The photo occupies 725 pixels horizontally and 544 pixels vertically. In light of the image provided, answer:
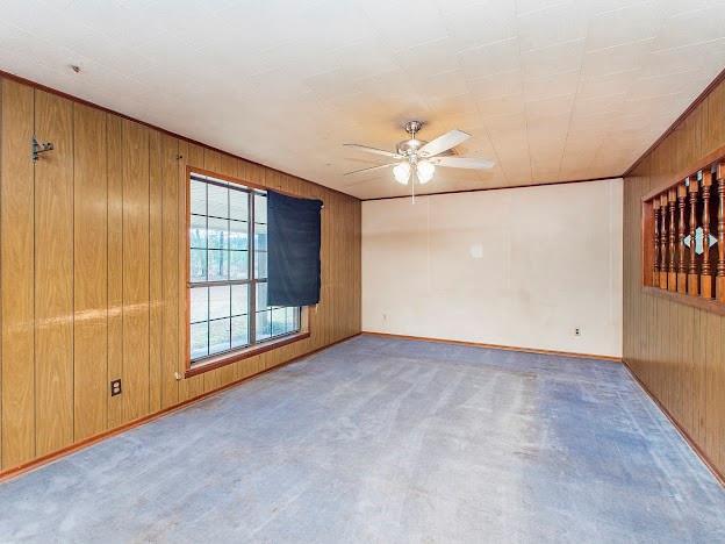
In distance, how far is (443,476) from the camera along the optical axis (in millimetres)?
2305

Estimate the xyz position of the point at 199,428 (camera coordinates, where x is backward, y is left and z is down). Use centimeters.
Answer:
(-296, 131, 125)

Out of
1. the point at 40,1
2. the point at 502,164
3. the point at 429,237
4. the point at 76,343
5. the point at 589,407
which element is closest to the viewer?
the point at 40,1

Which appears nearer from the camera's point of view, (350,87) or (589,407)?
(350,87)

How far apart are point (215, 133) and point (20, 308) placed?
1965mm

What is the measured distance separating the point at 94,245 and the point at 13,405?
1.14 metres

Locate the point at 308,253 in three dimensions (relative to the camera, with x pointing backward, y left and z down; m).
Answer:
(-5.12, 0.75, -0.25)

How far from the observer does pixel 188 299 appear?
11.6 feet

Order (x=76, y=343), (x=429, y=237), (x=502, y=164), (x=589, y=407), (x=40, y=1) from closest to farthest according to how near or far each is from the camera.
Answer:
(x=40, y=1)
(x=76, y=343)
(x=589, y=407)
(x=502, y=164)
(x=429, y=237)

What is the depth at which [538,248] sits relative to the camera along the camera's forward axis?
538cm

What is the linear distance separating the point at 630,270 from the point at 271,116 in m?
4.42

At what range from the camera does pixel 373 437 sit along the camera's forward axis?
279 centimetres

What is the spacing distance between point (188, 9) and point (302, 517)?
256 cm

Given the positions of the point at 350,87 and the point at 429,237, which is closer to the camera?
the point at 350,87

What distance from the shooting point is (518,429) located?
9.60 feet

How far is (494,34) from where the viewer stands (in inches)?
74.2

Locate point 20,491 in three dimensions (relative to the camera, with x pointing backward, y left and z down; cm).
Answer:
(-216, 200, 128)

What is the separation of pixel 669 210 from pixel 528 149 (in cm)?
134

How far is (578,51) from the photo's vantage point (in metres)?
2.03

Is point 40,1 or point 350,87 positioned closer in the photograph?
point 40,1

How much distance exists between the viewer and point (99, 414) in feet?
9.14

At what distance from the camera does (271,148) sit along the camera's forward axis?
375 centimetres

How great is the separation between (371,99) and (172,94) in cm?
139
